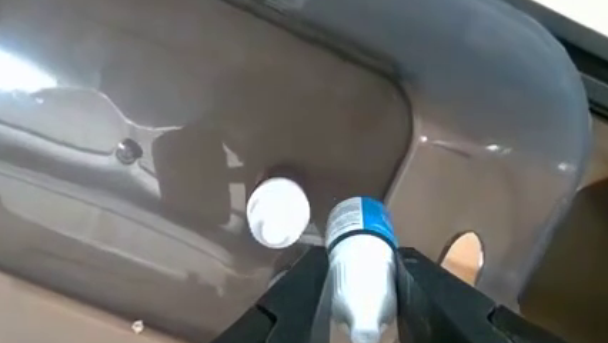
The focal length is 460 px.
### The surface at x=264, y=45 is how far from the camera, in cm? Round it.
15 cm

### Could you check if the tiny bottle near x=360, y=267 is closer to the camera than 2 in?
no

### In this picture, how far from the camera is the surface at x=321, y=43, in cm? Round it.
15 cm

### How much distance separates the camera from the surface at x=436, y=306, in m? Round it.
0.07 m

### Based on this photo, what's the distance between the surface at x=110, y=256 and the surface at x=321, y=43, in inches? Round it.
4 in

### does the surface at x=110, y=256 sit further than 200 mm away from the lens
no

